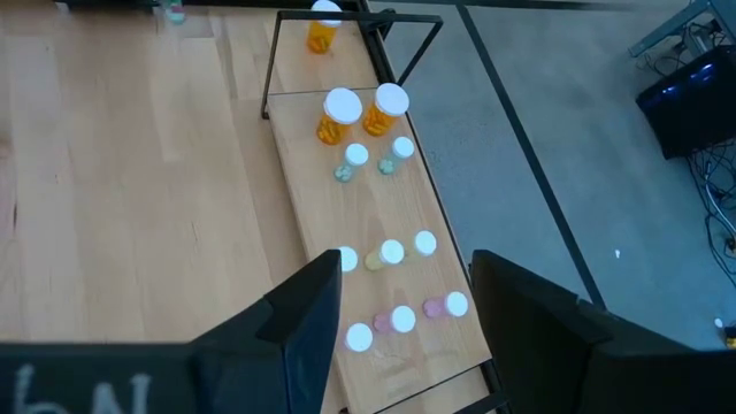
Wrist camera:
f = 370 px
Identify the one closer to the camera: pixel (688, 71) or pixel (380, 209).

Depth-wise, of pixel (688, 71) and pixel (380, 209), the nearer is pixel (380, 209).

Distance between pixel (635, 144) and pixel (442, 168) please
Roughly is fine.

Going straight from pixel (635, 144) to pixel (442, 168) covers 5 ft.

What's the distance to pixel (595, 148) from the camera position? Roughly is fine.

From where the picture was taken, pixel (595, 148) is about 7 ft away.

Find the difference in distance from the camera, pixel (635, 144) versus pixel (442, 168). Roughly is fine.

From the viewpoint, pixel (635, 144) is farther than pixel (442, 168) by approximately 2 ft.

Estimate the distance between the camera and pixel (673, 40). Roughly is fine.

Judging by eye, pixel (673, 40) is 9 ft from the camera.

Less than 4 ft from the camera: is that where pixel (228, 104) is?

yes

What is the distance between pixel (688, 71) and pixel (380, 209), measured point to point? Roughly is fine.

The direct distance between pixel (688, 71) and pixel (380, 209) works out to 9 ft.

